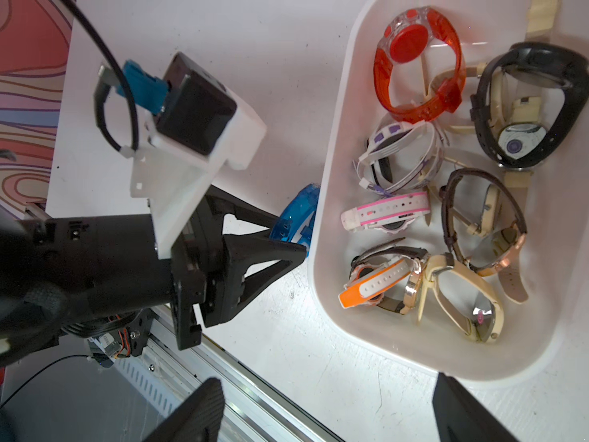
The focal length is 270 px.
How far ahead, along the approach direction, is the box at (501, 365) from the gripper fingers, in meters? approx. 0.057 m
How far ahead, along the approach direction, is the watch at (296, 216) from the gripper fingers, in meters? approx. 0.149 m
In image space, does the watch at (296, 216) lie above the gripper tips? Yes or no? yes
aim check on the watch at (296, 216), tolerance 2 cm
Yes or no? no
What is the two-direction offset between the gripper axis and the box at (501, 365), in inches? right by 4.2 in, down by 2.2 in
